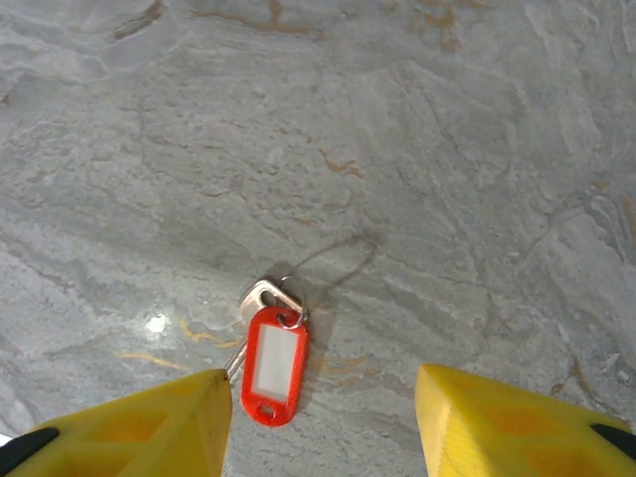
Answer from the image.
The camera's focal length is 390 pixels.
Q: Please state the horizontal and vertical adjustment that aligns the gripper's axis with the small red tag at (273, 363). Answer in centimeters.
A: left by 1.7 centimeters, down by 2.7 centimeters
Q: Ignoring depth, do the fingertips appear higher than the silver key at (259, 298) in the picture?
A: no
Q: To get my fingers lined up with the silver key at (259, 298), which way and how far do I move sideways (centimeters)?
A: left by 2.2 centimeters
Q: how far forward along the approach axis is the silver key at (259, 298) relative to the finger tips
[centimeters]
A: 4.6 centimeters
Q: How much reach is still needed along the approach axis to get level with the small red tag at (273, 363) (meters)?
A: 0.037 meters
